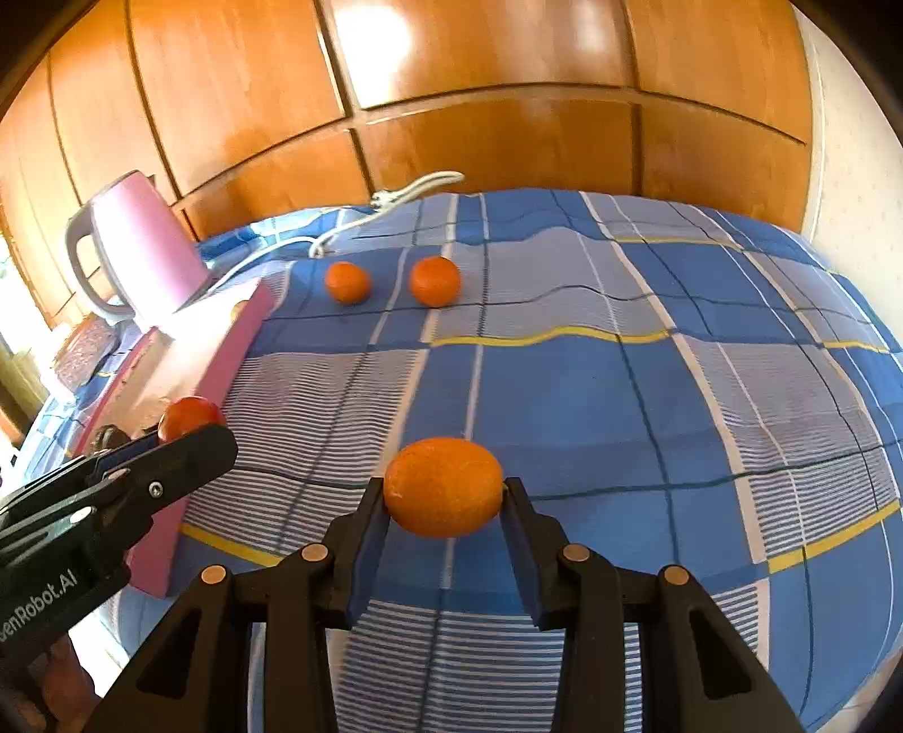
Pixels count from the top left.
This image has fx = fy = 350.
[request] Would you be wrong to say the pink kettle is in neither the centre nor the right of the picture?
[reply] No
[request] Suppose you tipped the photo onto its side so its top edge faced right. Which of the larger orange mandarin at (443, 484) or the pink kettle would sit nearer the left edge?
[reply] The larger orange mandarin
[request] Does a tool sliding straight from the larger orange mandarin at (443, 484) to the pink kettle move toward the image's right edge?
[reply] No
